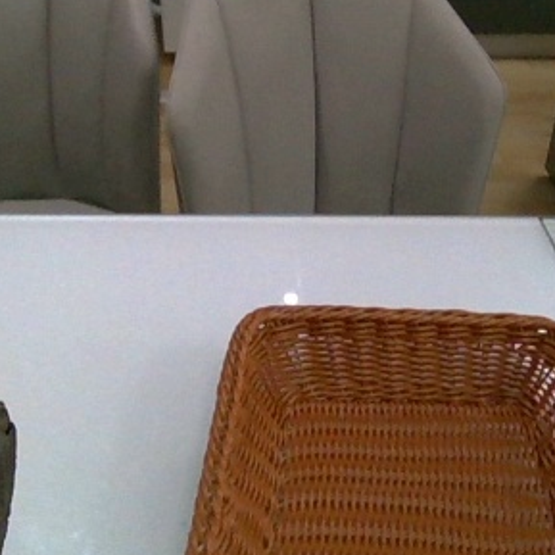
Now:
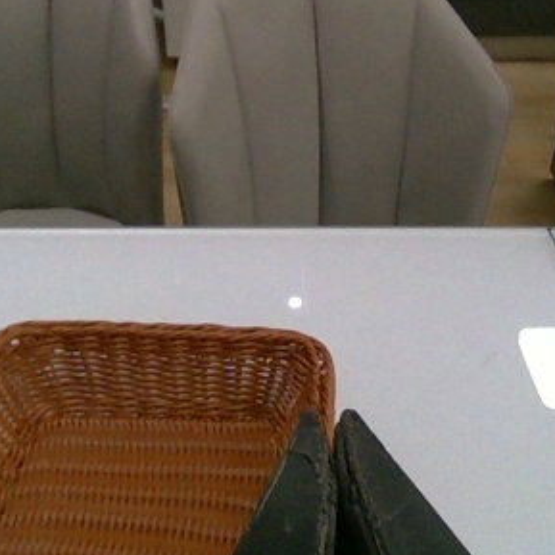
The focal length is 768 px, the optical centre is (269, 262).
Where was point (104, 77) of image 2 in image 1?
[102, 69]
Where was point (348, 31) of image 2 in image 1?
[345, 24]
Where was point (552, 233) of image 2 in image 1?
[543, 222]
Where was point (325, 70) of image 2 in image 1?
[322, 62]
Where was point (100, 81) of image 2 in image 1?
[99, 72]
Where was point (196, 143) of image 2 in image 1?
[194, 133]
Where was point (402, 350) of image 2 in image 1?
hidden
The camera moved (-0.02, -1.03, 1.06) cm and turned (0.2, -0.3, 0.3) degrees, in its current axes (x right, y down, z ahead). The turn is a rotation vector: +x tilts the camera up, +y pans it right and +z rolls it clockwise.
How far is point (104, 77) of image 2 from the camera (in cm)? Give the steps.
In image 1: (102, 69)
Lens distortion: small
Without the rotation = (102, 69) rotated by (-0.2, 0.3, -0.3) degrees = (105, 73)
Parallax in y = 73 - 77 = -4 px, too small to triangulate
Depth: about 113.1 cm
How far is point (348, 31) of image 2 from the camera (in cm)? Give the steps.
In image 1: (345, 24)
Lens distortion: small
Without the rotation = (345, 24) rotated by (-0.2, 0.3, -0.3) degrees = (348, 26)
Parallax in y = 26 - 31 = -5 px, too small to triangulate
Depth: about 101.1 cm
